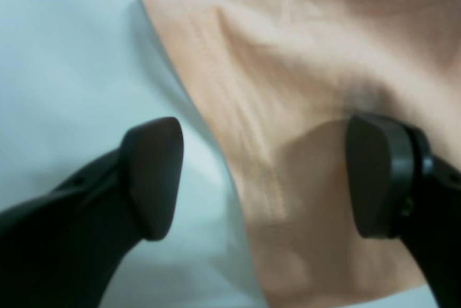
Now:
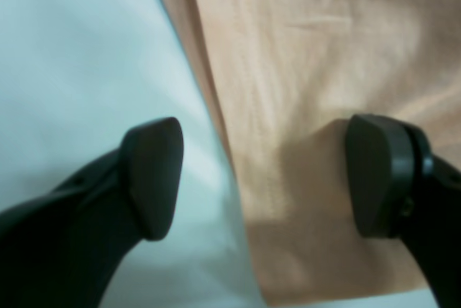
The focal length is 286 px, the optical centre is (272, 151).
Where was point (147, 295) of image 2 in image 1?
[160, 299]
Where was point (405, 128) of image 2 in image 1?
on the gripper
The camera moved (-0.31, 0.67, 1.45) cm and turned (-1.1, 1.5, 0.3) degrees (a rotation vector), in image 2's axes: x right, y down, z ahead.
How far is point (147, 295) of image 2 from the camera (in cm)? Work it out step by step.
In image 1: (160, 299)
Lens distortion: small
With the camera's turn undone = (160, 299) rotated by (1.1, -1.5, -0.3) degrees = (153, 294)
Shift in x = 153 − 147 = 6 px, too small to triangulate
Depth ≈ 16.4 cm
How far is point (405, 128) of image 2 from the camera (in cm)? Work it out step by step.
In image 1: it moves with the camera, so can't triangulate
Depth ≈ 7.9 cm
